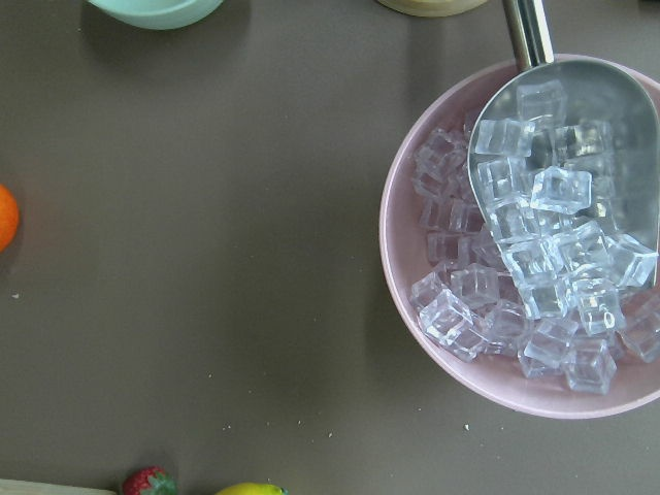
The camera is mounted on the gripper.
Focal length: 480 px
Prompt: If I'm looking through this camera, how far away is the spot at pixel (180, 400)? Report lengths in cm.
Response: Estimated at 35.2 cm.

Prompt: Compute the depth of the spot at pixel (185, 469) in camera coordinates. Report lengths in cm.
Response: Maybe 34.7 cm.

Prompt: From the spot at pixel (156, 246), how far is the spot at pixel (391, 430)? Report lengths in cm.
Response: 22.2 cm

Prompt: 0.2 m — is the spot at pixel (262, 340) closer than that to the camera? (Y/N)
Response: N

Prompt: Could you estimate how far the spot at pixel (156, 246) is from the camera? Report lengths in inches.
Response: Approximately 14.3 in.

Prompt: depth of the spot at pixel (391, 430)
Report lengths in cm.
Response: It's about 34.6 cm away.

